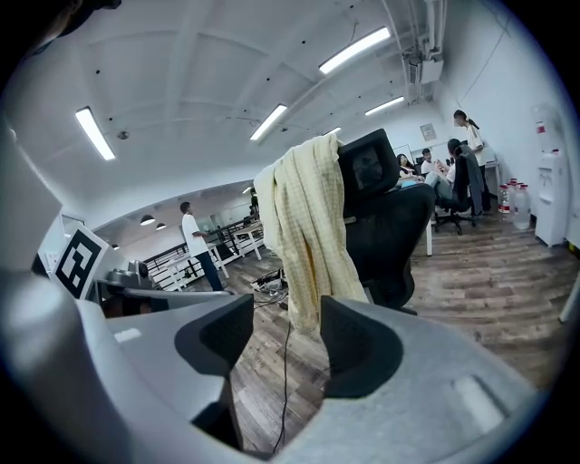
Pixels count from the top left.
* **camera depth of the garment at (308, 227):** 16.0 centimeters
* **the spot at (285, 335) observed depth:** 94.2 centimeters
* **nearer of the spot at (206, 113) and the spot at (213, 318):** the spot at (213, 318)
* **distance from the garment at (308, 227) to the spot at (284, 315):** 130.8 centimeters
